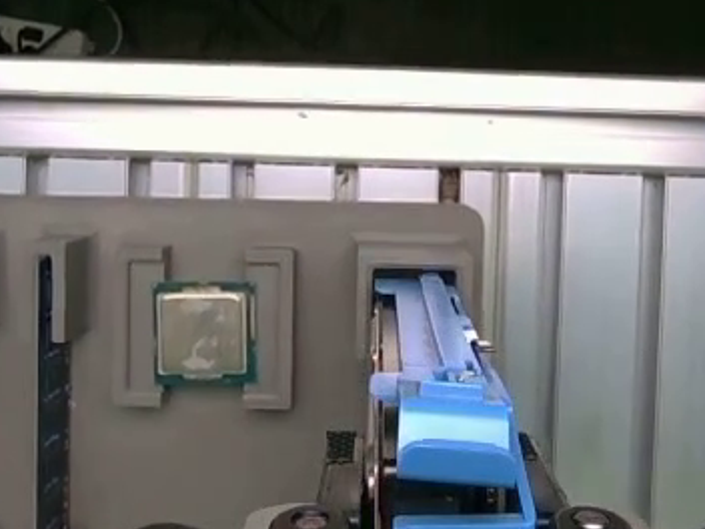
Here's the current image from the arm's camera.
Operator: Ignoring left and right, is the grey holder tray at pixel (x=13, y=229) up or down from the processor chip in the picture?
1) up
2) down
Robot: 1) up
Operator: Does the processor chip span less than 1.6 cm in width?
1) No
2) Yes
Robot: 1) No
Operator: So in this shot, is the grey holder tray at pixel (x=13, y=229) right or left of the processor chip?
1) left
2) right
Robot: 1) left
